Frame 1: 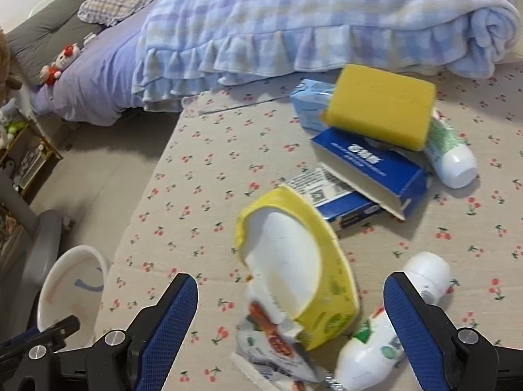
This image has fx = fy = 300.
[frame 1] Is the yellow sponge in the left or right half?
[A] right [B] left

[A]

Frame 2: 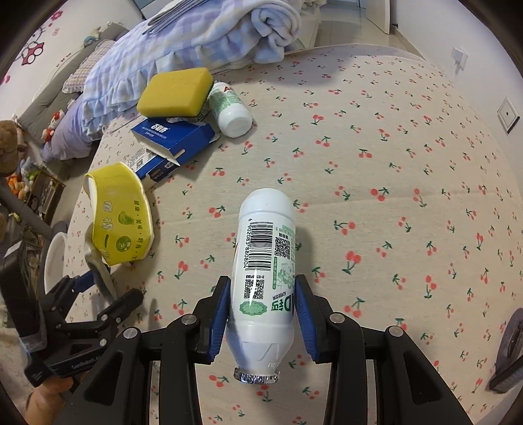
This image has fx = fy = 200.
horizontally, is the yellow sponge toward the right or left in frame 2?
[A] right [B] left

[B]

